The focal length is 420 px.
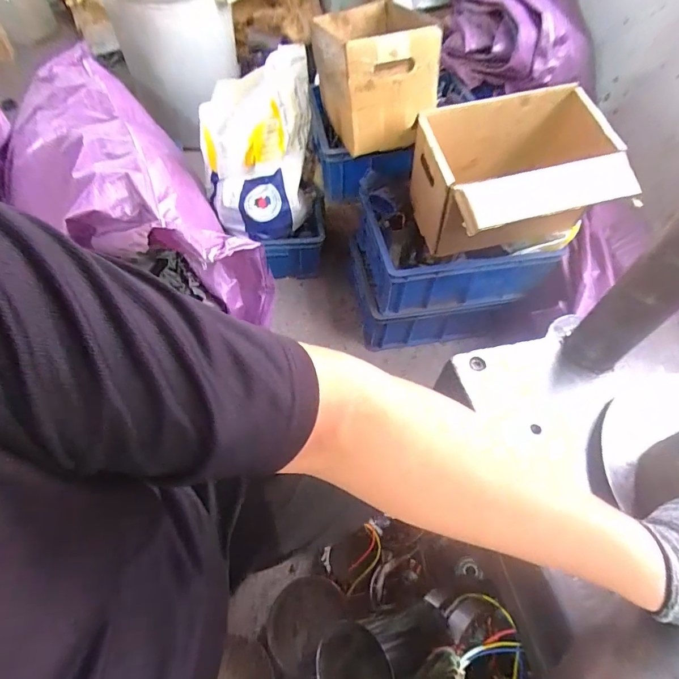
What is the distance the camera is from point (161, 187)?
807mm

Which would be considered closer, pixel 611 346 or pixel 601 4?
pixel 611 346

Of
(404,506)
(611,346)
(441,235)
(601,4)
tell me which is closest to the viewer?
(404,506)

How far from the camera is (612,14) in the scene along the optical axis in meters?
1.013

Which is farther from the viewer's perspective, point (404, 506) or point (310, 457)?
point (404, 506)

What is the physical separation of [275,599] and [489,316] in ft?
2.488

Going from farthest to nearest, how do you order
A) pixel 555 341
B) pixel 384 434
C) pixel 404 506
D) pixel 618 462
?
pixel 555 341, pixel 618 462, pixel 404 506, pixel 384 434

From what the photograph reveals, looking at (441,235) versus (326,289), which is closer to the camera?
(441,235)

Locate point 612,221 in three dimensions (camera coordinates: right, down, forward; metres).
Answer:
(0.609, -0.263, 0.933)

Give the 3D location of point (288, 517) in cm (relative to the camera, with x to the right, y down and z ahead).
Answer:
(-5.2, 18.2, 42.8)

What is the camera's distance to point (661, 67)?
3.056 ft

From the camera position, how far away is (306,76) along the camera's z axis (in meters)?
0.883

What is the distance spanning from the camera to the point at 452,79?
1.048 m

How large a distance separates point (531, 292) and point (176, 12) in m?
1.172

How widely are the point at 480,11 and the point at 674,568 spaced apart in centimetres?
118.2

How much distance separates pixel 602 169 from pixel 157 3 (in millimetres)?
1163

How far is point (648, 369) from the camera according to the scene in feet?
1.743

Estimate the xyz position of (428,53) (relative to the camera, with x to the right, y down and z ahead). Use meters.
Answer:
(0.162, -0.522, 0.764)

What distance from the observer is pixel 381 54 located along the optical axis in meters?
0.763

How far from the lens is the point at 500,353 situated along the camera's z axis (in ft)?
1.797

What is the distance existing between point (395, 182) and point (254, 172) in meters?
0.333

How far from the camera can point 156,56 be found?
1.219m

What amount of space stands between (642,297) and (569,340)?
11.4cm
